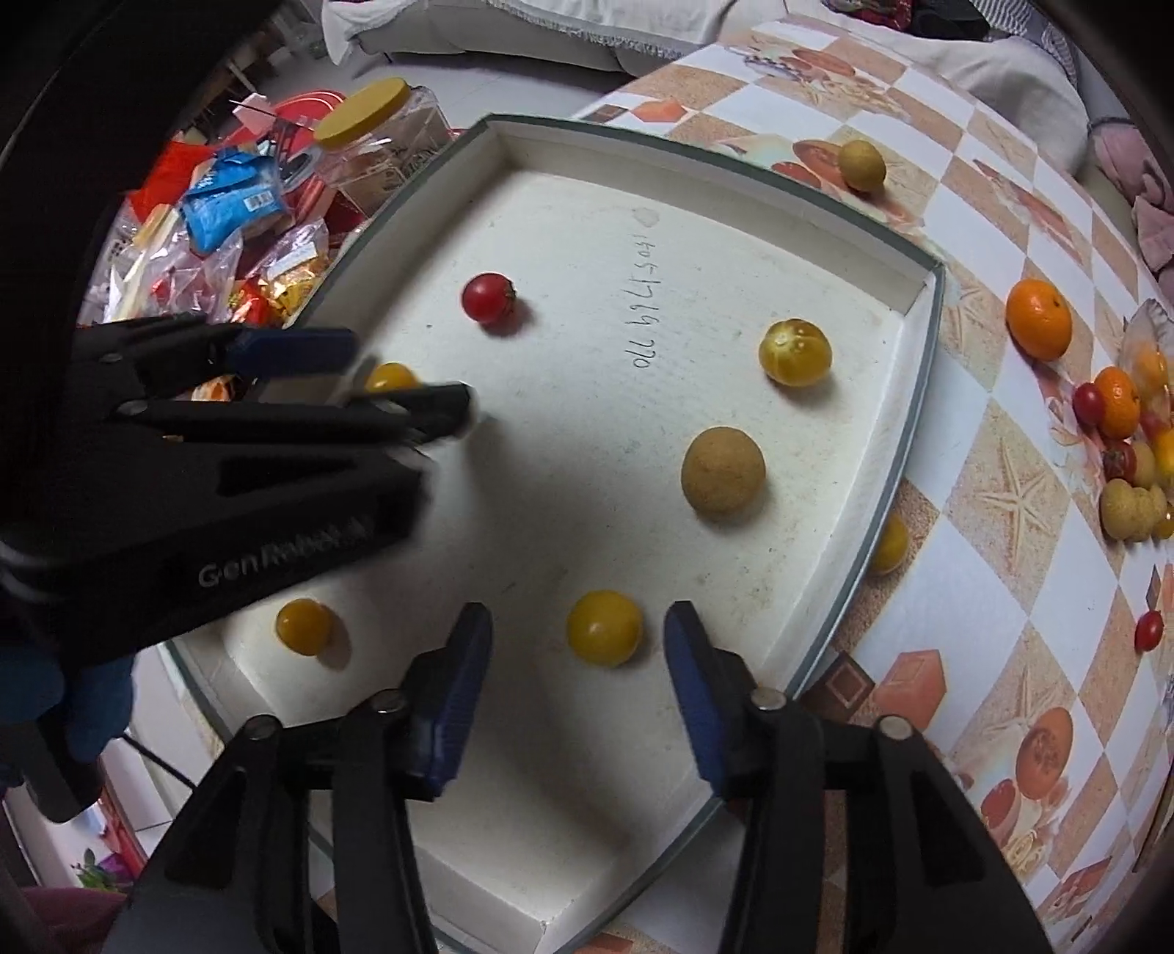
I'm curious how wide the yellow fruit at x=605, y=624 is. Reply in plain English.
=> 0.8 inches
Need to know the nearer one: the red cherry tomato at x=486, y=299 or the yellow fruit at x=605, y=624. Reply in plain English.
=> The closer one is the yellow fruit.
